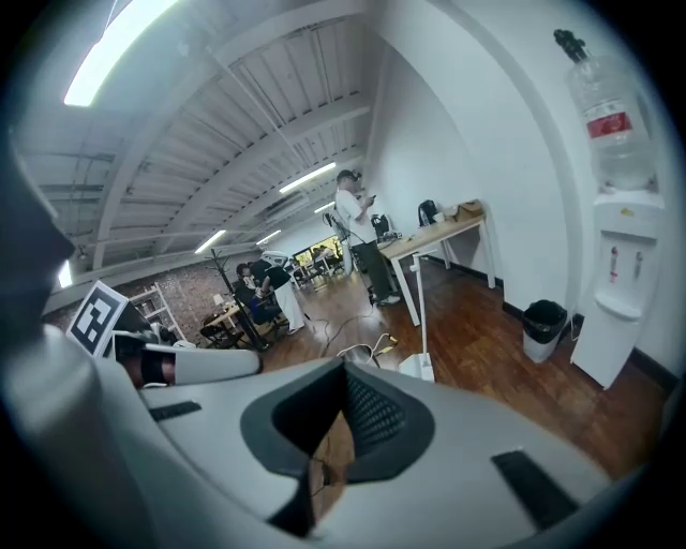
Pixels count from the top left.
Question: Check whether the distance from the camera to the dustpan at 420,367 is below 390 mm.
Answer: No

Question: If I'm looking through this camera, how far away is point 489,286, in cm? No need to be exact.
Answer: 132 cm

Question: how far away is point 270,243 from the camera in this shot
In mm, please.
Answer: 5279 mm

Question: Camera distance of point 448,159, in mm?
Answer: 1235 mm

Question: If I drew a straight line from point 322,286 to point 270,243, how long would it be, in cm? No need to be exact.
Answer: 243 cm

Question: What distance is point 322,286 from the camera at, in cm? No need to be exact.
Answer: 460 cm

